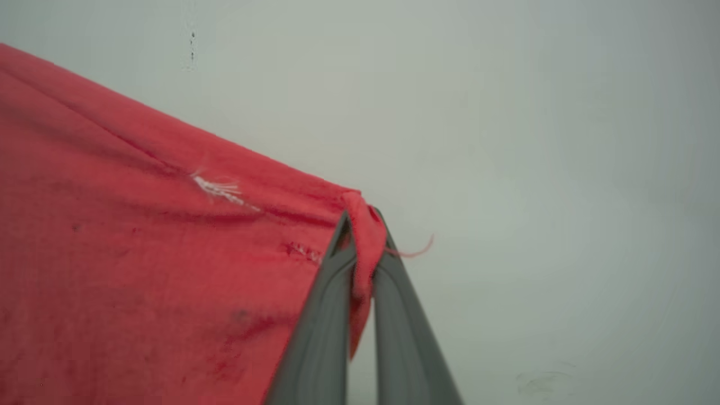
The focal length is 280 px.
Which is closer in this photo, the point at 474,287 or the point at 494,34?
the point at 494,34

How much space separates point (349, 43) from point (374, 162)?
15.5 centimetres

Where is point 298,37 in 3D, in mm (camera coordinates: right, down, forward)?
(-76, -210, 352)

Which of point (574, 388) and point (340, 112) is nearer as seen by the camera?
point (340, 112)

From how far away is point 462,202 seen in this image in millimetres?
390

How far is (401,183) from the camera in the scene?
389 millimetres

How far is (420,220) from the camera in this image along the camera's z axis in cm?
40.5

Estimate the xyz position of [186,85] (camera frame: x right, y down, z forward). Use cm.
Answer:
(-23.1, -15.5, 36.5)

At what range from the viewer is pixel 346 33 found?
34.7 centimetres

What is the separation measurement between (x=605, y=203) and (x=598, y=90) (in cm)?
14.8

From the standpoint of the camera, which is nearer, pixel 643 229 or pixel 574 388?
pixel 643 229

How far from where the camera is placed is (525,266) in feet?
1.299

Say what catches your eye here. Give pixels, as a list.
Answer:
- garment [141,236]

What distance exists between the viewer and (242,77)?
0.362 m

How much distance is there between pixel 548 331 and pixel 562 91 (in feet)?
1.151

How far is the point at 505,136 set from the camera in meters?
0.356

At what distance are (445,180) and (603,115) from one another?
207 millimetres

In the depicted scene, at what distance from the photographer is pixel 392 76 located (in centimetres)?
35.1
